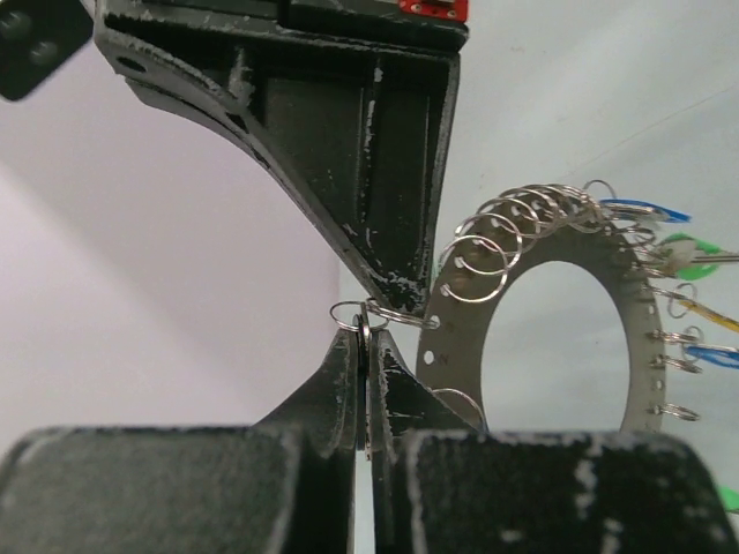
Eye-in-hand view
Depth to pixel (87, 155), please.
a. 692 mm
b. 439 mm
a. 692 mm
Depth to pixel (23, 31), please.
a. 105 mm
b. 151 mm
b. 151 mm
Depth to pixel (164, 350), please.
a. 674 mm
b. 285 mm
c. 186 mm
d. 438 mm
a. 674 mm
